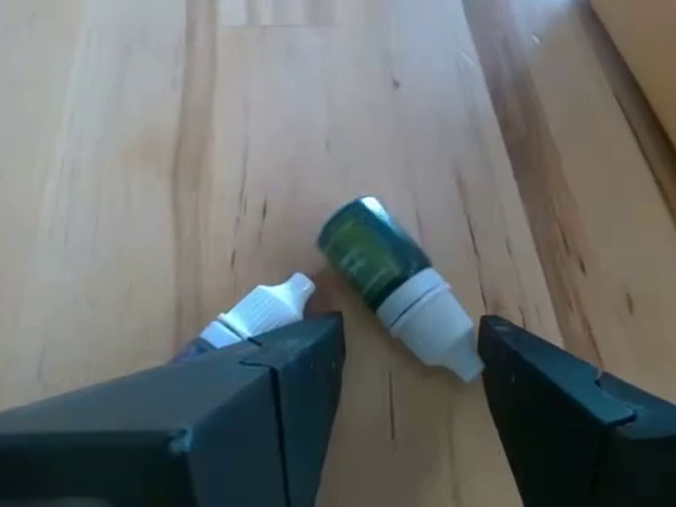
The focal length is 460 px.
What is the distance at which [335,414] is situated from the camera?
0.099 m

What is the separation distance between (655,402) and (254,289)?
0.075 m

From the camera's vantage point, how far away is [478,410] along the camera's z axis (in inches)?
3.92

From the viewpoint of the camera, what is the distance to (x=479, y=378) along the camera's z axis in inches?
4.02

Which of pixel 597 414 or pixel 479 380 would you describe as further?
pixel 479 380

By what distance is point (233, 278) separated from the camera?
111 millimetres

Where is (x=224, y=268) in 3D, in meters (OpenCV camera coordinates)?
(-0.027, 0.004, 0.112)

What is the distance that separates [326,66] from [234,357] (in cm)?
9.8

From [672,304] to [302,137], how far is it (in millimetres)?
107

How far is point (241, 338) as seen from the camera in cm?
9.5

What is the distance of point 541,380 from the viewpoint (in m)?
0.072

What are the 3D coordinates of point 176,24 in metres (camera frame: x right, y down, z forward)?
(-0.049, -0.070, 0.142)

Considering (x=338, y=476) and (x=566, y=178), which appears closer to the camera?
(x=338, y=476)

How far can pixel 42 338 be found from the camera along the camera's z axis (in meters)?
0.105

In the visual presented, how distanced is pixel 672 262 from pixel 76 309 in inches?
5.82

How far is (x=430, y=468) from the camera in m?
0.095
